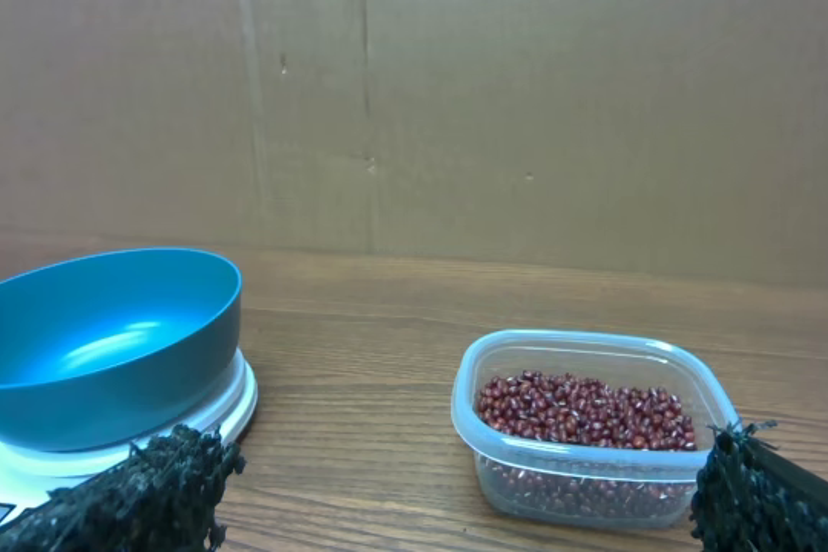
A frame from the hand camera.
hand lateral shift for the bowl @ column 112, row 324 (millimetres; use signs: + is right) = -272
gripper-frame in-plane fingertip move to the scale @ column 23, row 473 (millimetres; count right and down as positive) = (-250, 146)
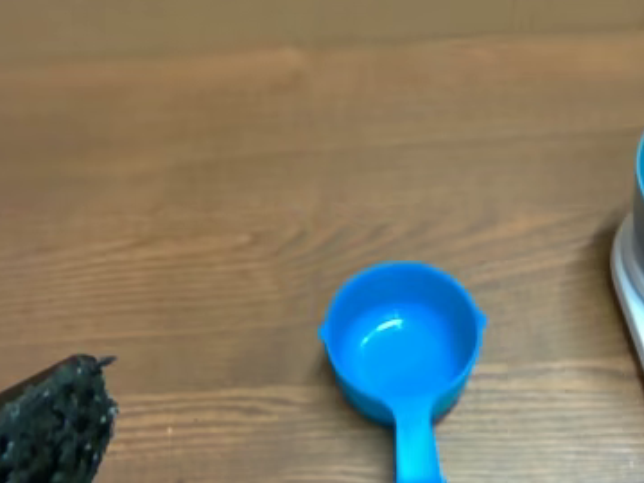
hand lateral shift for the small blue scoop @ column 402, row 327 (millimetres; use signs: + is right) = 5
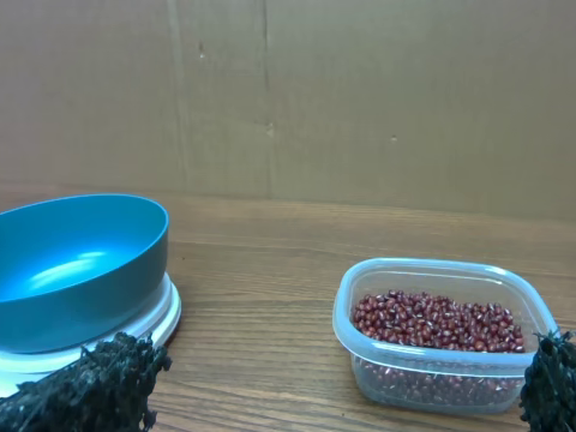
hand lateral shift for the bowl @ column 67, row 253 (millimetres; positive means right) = -272
